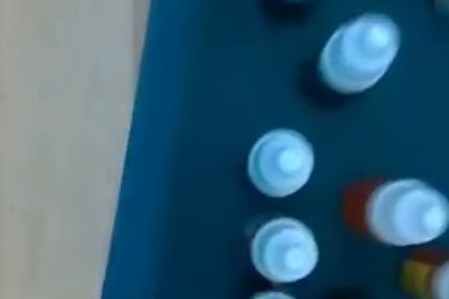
[INFO] depth to the white cap at (279, 157): 172 mm
[INFO] true width of the white cap at (279, 157): 20 mm
